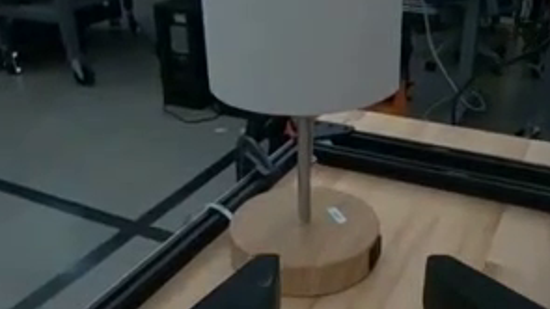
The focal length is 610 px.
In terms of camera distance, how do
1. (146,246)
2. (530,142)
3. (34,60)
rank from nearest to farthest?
(530,142), (146,246), (34,60)

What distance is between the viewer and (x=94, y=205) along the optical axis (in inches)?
92.19

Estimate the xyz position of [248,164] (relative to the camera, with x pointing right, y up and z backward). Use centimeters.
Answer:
(-3.0, -1.3, -71.3)

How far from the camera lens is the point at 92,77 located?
11.975 ft

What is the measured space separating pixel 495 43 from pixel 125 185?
86.80 inches

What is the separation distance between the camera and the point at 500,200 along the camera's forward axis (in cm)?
64.7

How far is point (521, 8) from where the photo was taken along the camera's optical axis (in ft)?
10.409

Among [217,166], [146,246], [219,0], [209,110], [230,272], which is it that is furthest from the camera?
[209,110]

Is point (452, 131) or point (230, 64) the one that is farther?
point (452, 131)

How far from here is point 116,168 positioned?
2.621m

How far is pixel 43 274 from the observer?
76.80 inches

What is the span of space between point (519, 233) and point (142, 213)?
183.6cm

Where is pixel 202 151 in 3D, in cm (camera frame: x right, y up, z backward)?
(-32.4, 1.0, -274.5)

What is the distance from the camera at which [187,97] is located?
3190 mm

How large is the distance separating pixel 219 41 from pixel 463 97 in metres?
2.875

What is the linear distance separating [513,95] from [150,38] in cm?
258.3

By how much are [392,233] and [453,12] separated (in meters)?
3.124

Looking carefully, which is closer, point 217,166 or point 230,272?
point 230,272

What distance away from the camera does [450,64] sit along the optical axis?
3395 mm

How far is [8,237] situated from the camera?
216.0 cm

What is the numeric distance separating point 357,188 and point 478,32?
281.6 cm

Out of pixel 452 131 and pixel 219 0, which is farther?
pixel 452 131

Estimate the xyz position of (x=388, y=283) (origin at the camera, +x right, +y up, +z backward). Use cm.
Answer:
(10.1, -11.5, -52.9)
